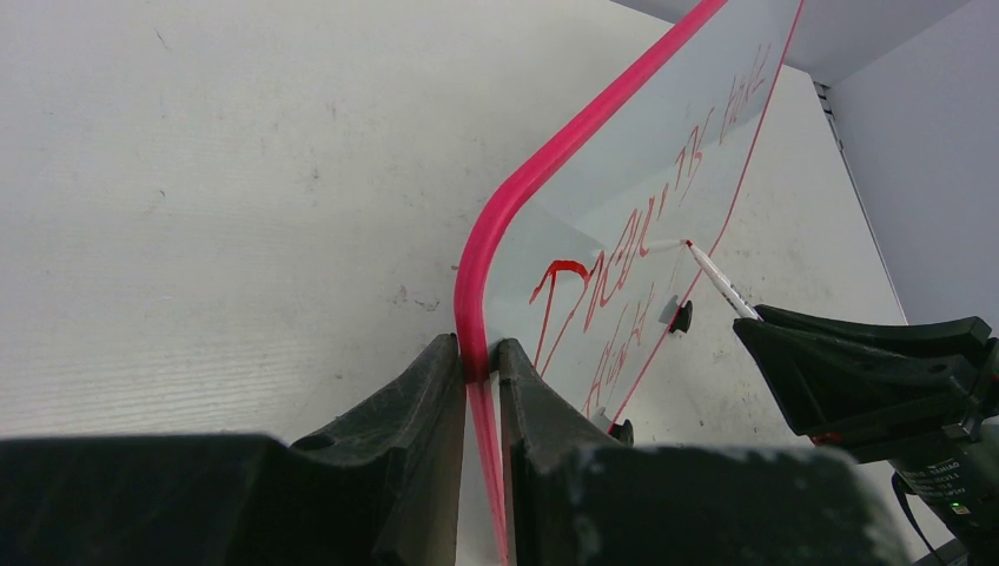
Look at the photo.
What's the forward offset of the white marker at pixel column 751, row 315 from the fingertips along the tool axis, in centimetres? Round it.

about 13 centimetres

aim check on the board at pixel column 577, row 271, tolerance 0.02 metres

no

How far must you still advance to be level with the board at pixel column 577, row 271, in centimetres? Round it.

about 4 centimetres

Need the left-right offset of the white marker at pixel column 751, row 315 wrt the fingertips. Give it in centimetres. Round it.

right 18 centimetres

